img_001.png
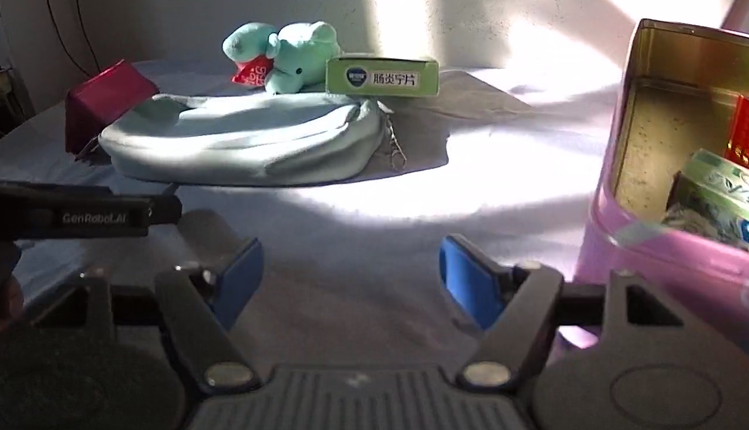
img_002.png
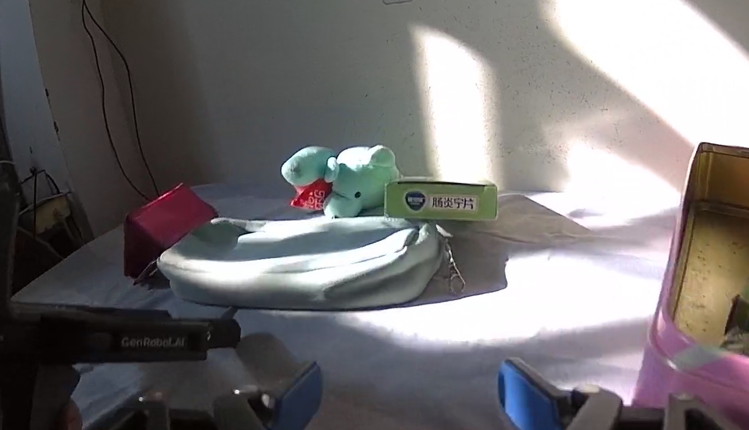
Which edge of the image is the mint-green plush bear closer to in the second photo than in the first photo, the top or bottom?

bottom

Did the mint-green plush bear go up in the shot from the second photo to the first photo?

yes

